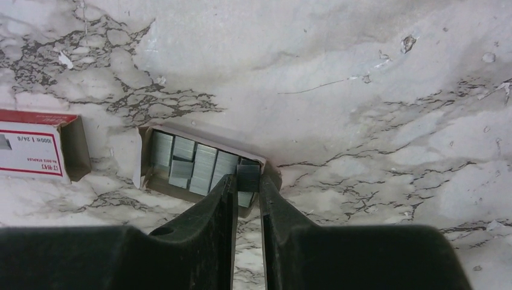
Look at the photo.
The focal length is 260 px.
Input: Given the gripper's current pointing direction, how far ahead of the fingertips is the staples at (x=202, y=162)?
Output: 1.4cm.
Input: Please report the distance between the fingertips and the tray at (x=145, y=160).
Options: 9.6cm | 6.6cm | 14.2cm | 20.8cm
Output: 6.6cm
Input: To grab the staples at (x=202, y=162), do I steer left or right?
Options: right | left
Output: left
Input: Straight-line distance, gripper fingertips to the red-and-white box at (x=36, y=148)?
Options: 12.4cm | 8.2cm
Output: 12.4cm
